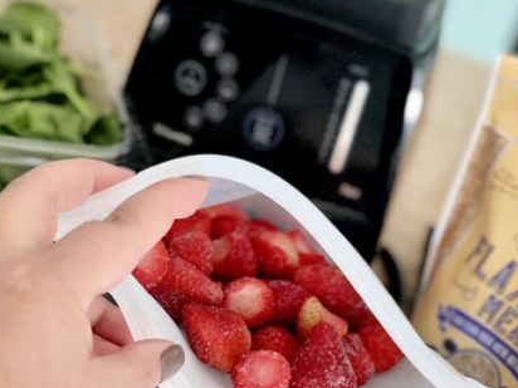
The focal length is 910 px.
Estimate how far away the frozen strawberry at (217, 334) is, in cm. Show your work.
Endpoints: (220, 306), (220, 372)
True span ≈ 4.2 cm
Span in the image = 372 - 306 = 66 px
Distance = focal length * true span / span in the image = 910 * 4.2 / 66 = 57.9 cm
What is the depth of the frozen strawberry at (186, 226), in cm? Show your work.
Endpoints: (163, 239), (210, 224)
True span ≈ 3.4 cm
Span in the image = sqrt((210 - 163)^2 + (239 - 224)^2) = 49 px
Distance = focal length * true span / span in the image = 910 * 3.4 / 49 = 63.1 cm
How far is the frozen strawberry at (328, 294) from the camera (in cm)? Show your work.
Endpoints: (300, 263), (365, 315)
True span ≈ 5.7 cm
Span in the image = sqrt((365 - 300)^2 + (315 - 263)^2) = 83 px
Distance = focal length * true span / span in the image = 910 * 5.7 / 83 = 62.5 cm
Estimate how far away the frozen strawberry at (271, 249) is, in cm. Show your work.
Endpoints: (270, 224), (270, 276)
True span ≈ 3.7 cm
Span in the image = 276 - 224 = 52 px
Distance = focal length * true span / span in the image = 910 * 3.7 / 52 = 64.8 cm
